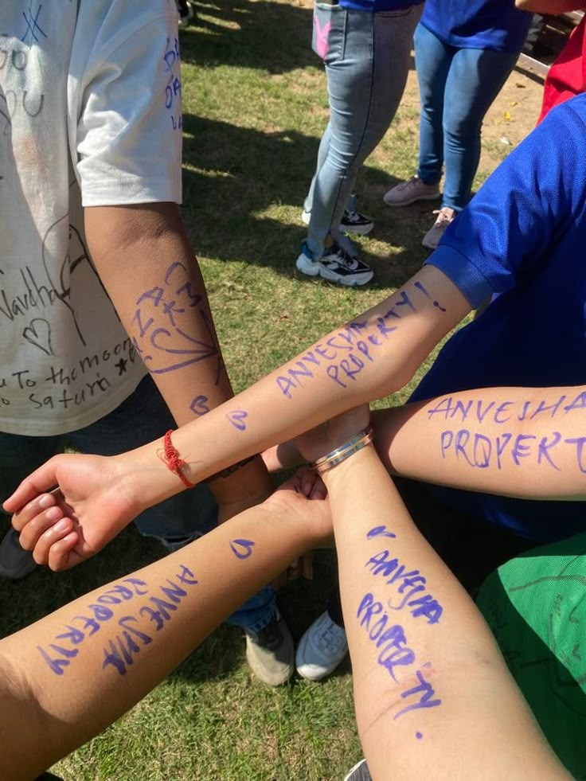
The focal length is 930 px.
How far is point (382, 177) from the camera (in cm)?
381.1
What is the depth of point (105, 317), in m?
1.633
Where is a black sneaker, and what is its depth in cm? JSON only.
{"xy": [334, 267], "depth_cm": 316.4}
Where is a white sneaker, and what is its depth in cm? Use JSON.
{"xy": [321, 649], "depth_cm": 209.2}
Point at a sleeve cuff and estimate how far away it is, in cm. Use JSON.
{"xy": [461, 274], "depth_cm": 145.5}
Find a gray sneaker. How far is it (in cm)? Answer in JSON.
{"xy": [271, 652], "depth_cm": 208.4}
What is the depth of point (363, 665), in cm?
125.2
